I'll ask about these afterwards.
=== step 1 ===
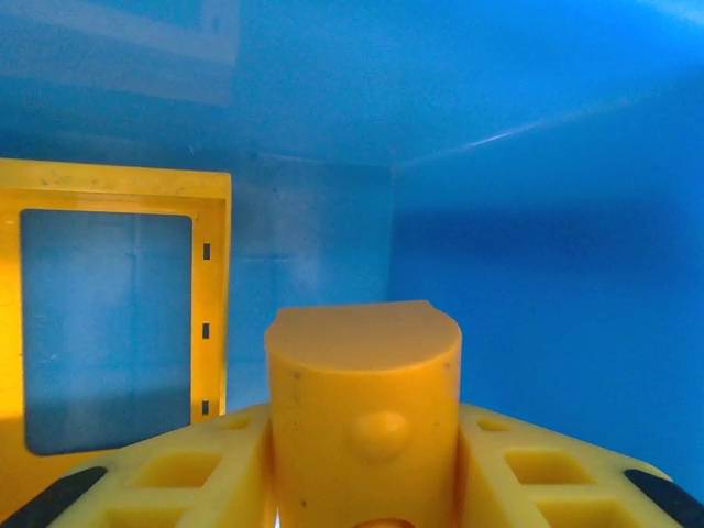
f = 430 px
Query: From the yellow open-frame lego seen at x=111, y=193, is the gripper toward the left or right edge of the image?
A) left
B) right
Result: B) right
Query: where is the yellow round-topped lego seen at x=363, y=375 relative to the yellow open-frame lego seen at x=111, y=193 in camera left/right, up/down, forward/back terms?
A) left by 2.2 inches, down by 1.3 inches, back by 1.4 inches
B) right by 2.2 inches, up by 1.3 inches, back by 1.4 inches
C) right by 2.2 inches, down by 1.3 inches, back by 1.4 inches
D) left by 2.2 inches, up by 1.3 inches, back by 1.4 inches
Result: C) right by 2.2 inches, down by 1.3 inches, back by 1.4 inches
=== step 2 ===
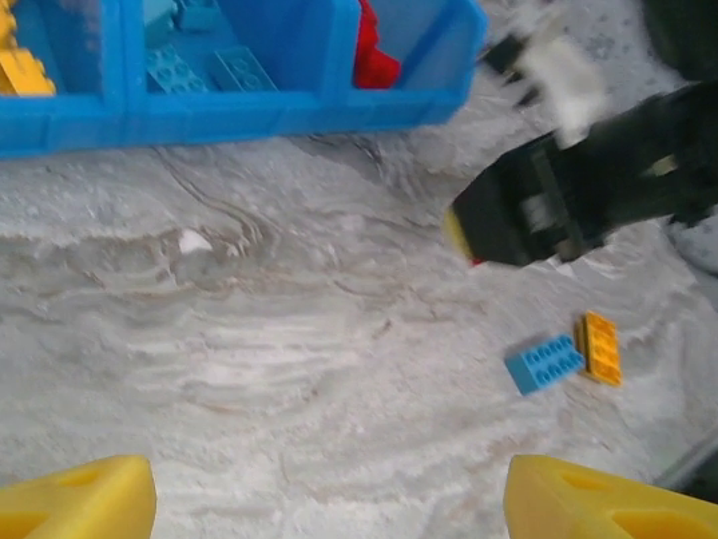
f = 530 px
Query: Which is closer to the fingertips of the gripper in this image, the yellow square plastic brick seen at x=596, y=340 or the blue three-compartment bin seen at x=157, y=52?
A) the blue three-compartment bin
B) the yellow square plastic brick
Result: A) the blue three-compartment bin
